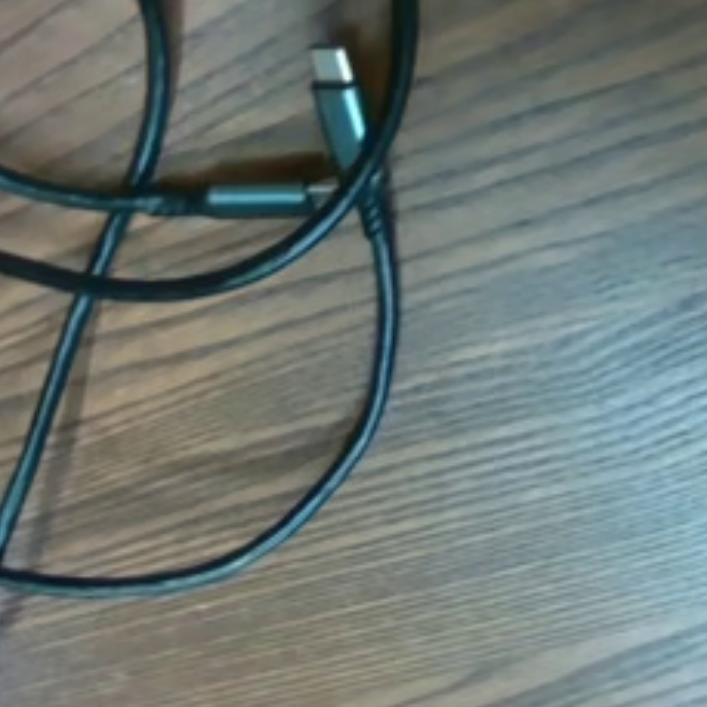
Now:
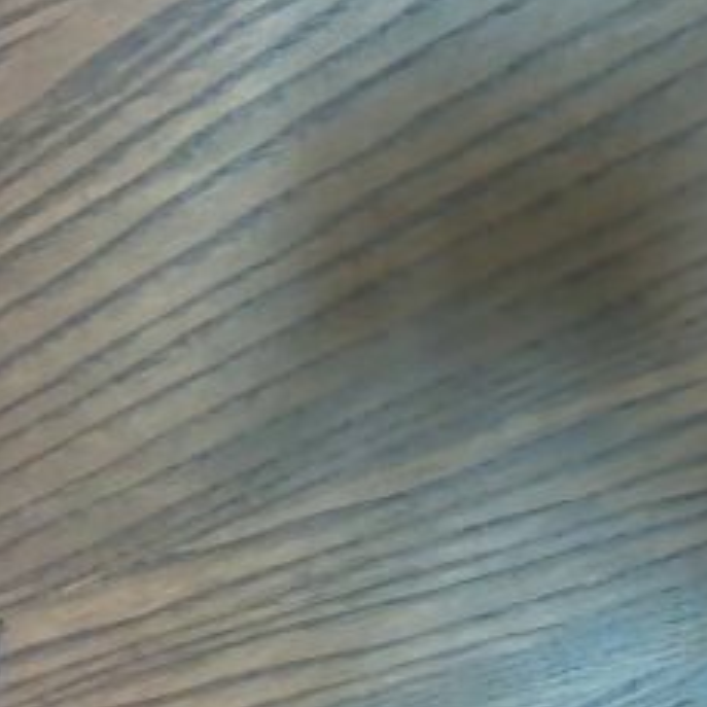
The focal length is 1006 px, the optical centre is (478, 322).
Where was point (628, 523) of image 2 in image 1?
[691, 113]
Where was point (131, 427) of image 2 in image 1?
[108, 2]
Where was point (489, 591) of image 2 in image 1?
[527, 196]
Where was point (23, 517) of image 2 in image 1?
[1, 115]
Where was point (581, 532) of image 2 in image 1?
[636, 125]
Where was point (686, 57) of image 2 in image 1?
out of view
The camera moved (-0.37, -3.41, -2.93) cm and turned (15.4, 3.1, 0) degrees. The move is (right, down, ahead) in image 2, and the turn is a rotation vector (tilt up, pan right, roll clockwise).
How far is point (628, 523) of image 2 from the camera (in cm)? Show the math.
Same point in image 1: (691, 113)
Lens distortion: small
Corrected for the turn = (691, 113) rotated by (-15.4, -3.1, 0) degrees = (631, 387)
Parallax in y = 387 − 523 = -136 px
Pixels from centre = 387 − 322 = 65 px
Depth = (focal length × move down − pixels from centre × move ahead) / parallax = (1006 × (-3.41) − 65 × (-2.93)) / (-136) = (-3430.46 − (-190.45)) / (-136) = -3240.01 / (-136) = 23.8 cm
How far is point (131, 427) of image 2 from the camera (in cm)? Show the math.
Same point in image 1: (108, 2)
Lens distortion: small
Corrected for the turn = (108, 2) rotated by (-15.4, -3.1, 0) degrees = (64, 279)
Parallax in y = 279 − 427 = -148 px
Pixels from centre = 279 − 322 = -43 px
Depth = (focal length × move down − pixels from centre × move ahead) / parallax = (1006 × (-3.41) − (-43) × (-2.93)) / (-148) = (-3430.46 − 125.99) / (-148) = -3556.45 / (-148) = 24.0 cm
